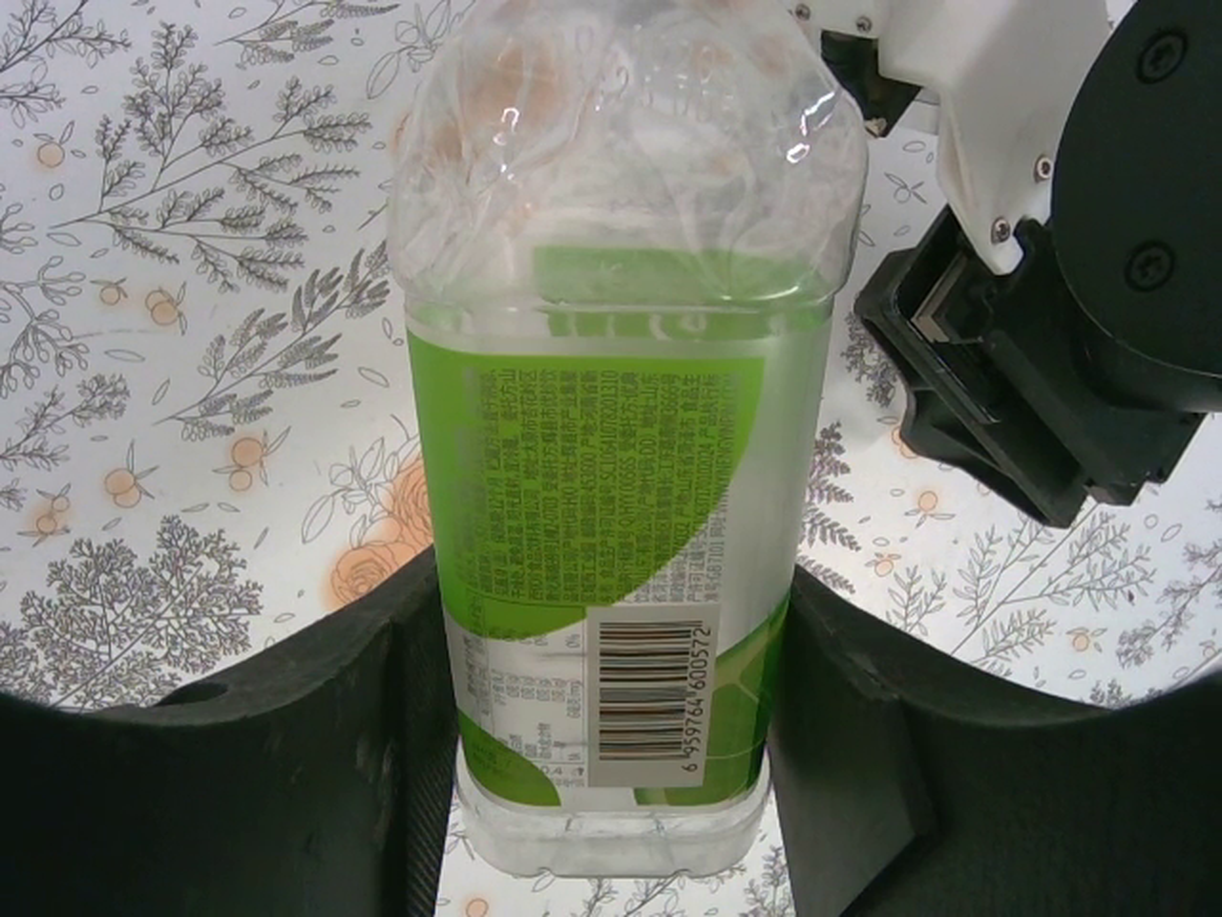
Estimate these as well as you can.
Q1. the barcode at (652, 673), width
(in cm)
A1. 1.6 centimeters

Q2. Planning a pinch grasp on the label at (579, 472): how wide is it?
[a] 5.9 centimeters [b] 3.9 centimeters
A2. [b]

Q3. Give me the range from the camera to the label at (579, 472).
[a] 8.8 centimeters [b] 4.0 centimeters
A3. [a]

